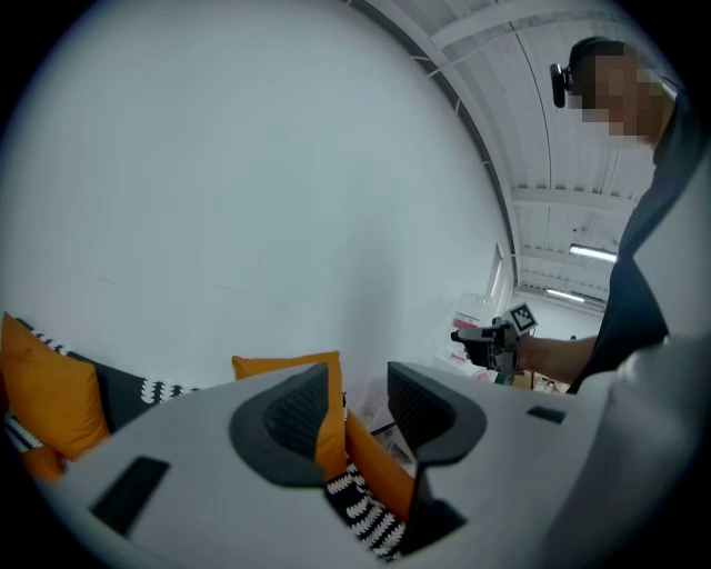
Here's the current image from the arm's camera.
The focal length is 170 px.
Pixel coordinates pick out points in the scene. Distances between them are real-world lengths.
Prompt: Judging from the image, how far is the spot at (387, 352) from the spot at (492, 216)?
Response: 2.009 m

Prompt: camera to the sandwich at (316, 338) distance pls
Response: Not in this picture

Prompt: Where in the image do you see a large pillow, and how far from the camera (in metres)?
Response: (282, 363), 0.488 m

